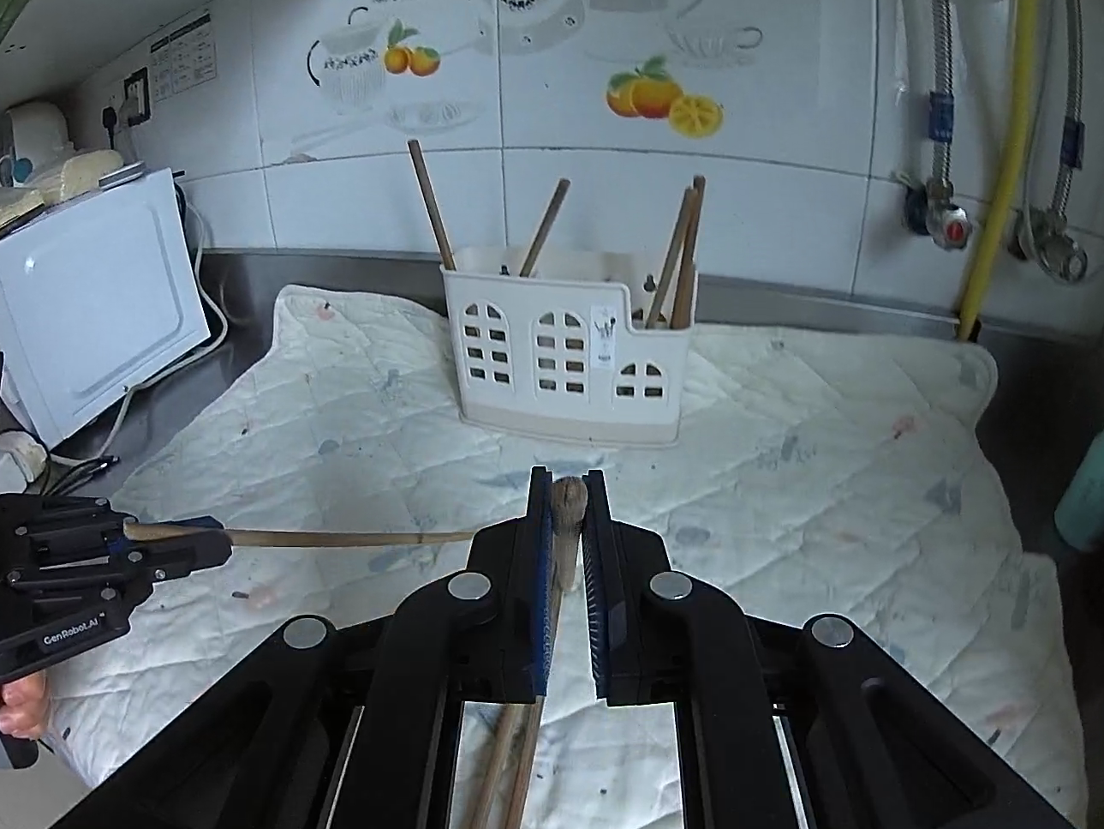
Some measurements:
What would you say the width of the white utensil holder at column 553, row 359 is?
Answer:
It's about 19 centimetres across.
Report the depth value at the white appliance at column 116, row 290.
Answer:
Depth: 45 centimetres.
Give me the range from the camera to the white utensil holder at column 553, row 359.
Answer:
Depth: 40 centimetres.
